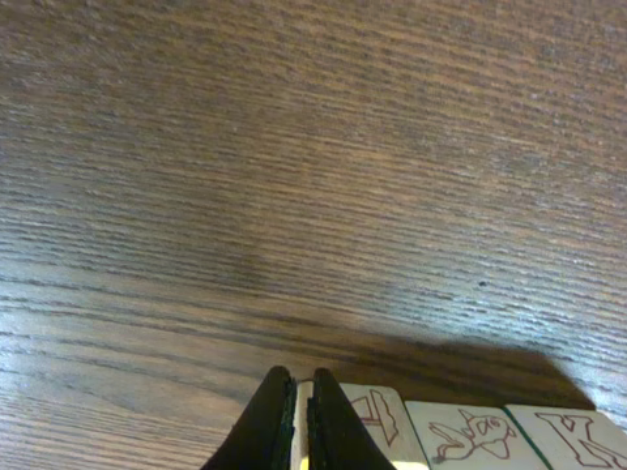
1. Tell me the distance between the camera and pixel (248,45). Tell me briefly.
About 0.103 m.
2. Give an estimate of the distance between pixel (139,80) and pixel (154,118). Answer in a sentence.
I get 0.010 m.
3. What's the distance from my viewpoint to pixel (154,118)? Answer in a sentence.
I'd estimate 0.105 m.
